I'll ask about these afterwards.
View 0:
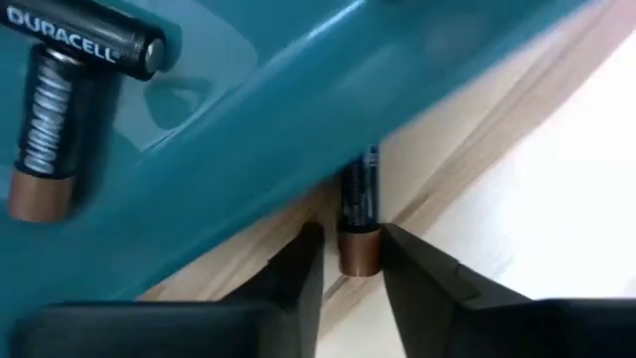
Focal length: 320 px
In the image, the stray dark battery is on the left.
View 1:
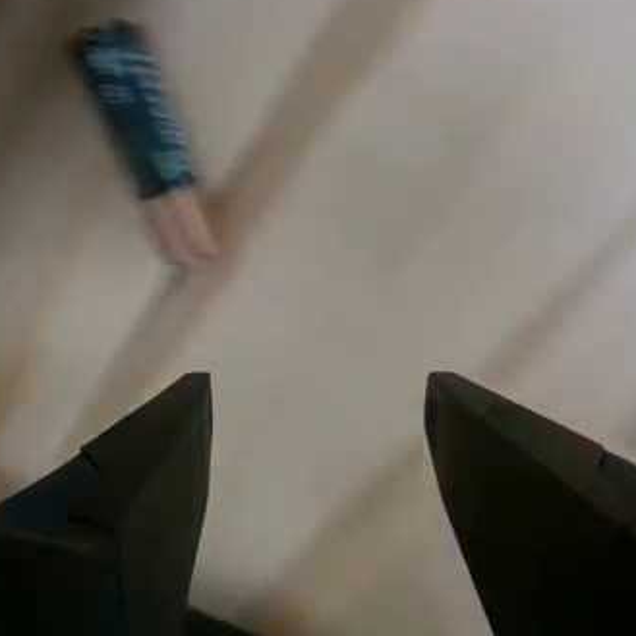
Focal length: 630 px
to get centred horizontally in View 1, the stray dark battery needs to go right.
